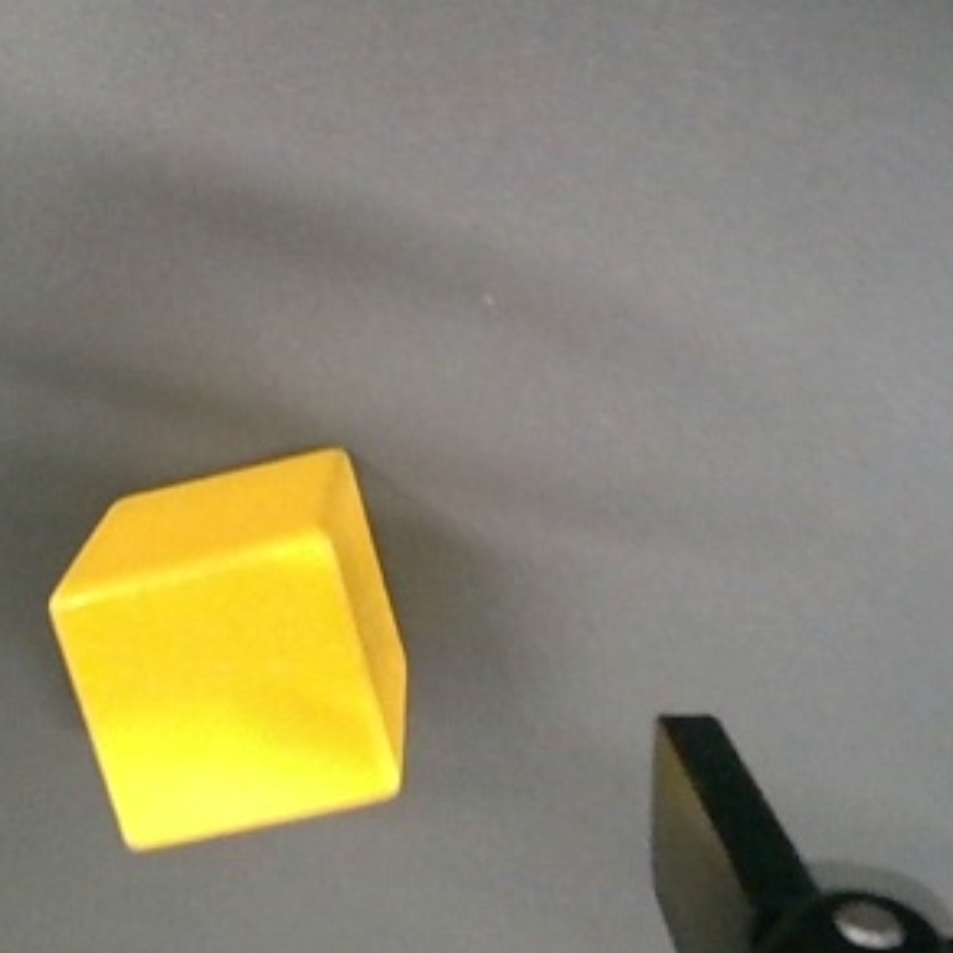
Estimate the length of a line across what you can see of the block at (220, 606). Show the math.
Physical span ≈ 6.5 cm
Edges: (190, 484), (275, 824)
Span in pixels = √((275 − 190)² + (824 − 484)²) = 350 px
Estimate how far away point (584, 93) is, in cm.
24.2
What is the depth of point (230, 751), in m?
0.212
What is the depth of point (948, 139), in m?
0.240
